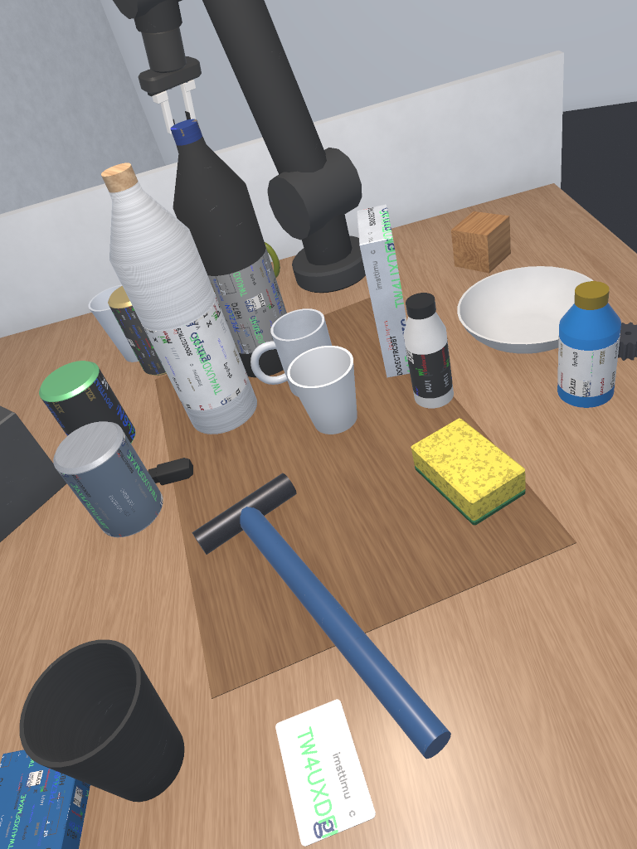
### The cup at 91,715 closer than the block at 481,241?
yes

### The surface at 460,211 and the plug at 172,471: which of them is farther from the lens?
The surface at 460,211 is farther.

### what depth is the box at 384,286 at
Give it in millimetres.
Around 673 millimeters.

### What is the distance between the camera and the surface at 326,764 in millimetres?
The surface at 326,764 sits about 447 millimeters away.

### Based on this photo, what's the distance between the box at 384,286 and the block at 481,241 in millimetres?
Approximately 260 millimeters.

